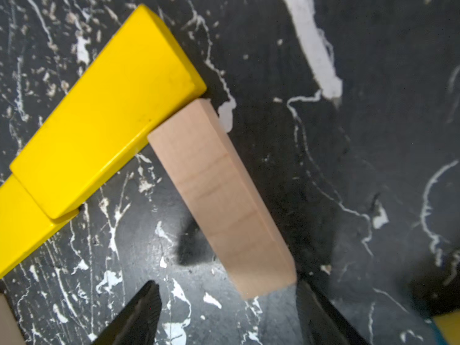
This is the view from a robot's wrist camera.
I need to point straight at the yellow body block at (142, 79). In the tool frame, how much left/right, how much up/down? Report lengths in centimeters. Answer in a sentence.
The gripper should go 3.1 cm to the left and 8.3 cm up.
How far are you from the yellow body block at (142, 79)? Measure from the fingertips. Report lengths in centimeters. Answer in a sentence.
I'd put it at 8.9 cm.
